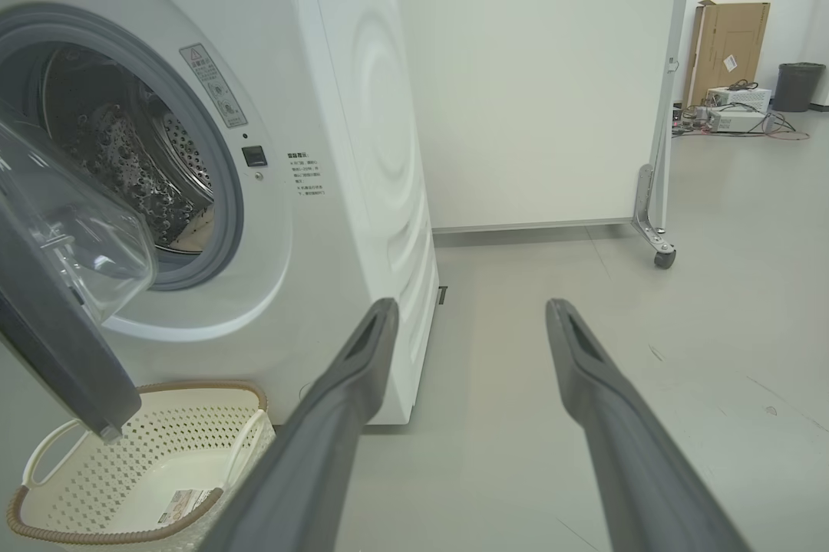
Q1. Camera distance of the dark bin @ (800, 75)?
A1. It's about 224.2 cm away.

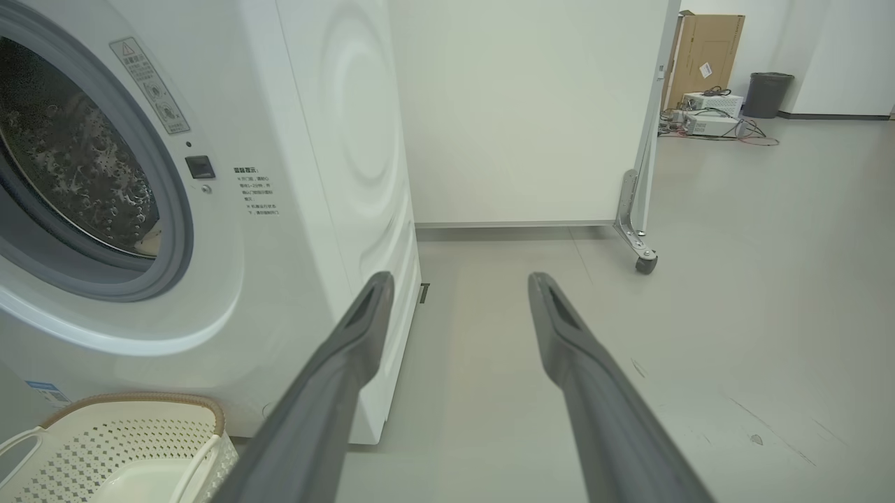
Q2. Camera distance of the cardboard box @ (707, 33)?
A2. It's about 225.9 cm away.

